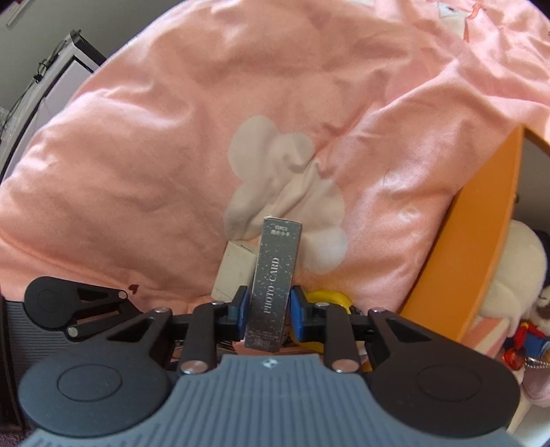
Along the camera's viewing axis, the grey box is 0.140 m out.
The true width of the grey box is 0.021 m.
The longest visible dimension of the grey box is 0.076 m.
